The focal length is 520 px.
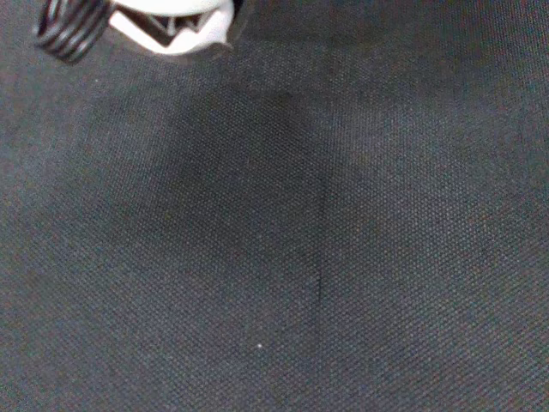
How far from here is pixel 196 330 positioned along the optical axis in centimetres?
10.6

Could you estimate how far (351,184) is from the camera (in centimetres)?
11.8

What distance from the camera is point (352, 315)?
4.15 inches

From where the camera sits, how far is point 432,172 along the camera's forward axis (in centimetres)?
11.9

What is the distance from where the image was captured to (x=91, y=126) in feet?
0.425

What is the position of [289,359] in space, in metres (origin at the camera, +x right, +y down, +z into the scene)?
(0.002, 0.030, 0.102)

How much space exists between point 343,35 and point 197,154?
0.051 metres

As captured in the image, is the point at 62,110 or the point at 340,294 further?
the point at 62,110

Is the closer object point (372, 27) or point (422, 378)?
point (422, 378)

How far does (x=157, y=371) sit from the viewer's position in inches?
4.03

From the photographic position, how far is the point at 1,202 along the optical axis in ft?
0.399

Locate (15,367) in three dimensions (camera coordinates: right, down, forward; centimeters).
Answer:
(-5.2, 3.2, 10.4)

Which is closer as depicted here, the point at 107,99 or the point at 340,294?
the point at 340,294

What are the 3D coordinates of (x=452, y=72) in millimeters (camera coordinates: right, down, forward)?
(44, -33, 131)

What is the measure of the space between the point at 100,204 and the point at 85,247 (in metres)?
0.011

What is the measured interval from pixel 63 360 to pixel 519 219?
0.098 metres

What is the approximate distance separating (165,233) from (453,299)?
62mm

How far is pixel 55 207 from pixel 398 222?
77 millimetres

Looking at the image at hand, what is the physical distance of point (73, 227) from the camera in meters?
0.117

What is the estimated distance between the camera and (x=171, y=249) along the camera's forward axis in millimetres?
114

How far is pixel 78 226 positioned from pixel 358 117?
2.73 inches
